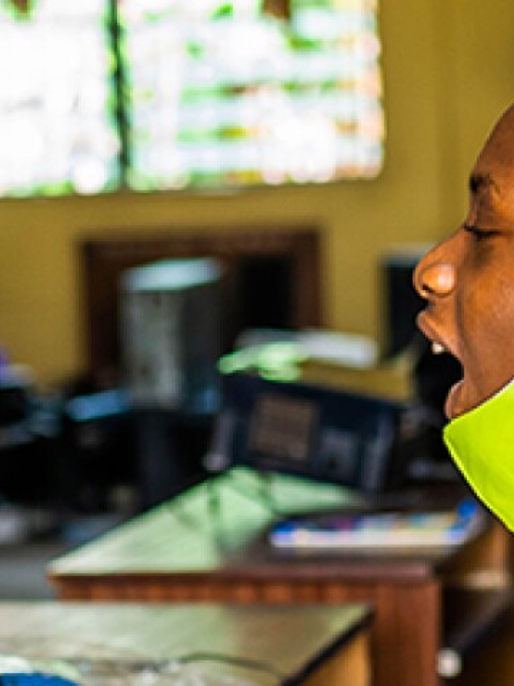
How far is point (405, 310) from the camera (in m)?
6.406
